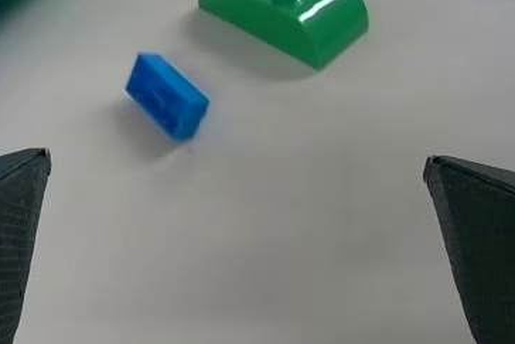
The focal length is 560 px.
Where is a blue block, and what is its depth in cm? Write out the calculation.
Pixel: (166, 95)
Edge pixels: (149, 113), (182, 76)
Size in pixels = √((182 − 149)² + (113 − 76)²) = 50 px
True size ≈ 1.7 cm
Distance from the camera = focal length × true size ÷ size in pixels = 560 × 1.7 ÷ 50 = 19.0 cm
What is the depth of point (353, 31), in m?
0.206
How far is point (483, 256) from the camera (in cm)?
8.4
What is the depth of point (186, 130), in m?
0.182
